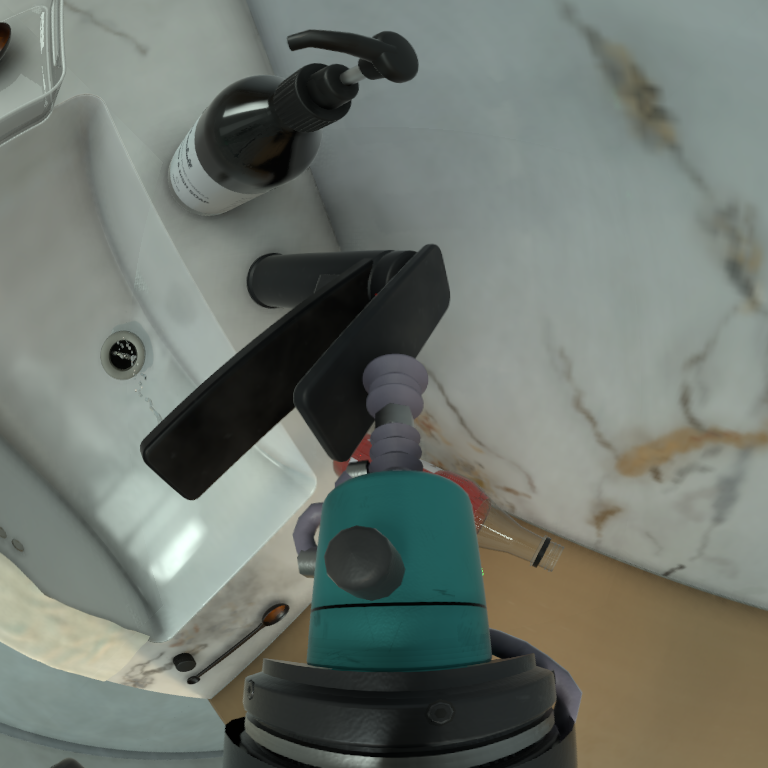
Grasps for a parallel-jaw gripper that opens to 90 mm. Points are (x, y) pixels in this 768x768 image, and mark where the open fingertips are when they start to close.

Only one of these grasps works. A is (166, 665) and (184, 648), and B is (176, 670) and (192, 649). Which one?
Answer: B

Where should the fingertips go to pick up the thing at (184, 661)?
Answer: [[166, 665], [198, 654]]

